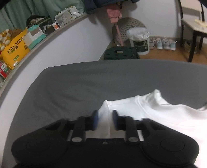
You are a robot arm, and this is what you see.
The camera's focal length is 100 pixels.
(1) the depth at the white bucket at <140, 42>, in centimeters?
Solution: 82.0 cm.
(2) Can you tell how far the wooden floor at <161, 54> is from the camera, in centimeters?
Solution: 87.4 cm.
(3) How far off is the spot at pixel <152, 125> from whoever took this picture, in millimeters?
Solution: 74 mm.
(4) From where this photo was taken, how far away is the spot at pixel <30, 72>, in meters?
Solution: 0.432 m.
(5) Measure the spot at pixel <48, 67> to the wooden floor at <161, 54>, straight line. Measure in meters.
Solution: 1.057 m.
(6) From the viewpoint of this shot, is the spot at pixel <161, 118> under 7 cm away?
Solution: No.
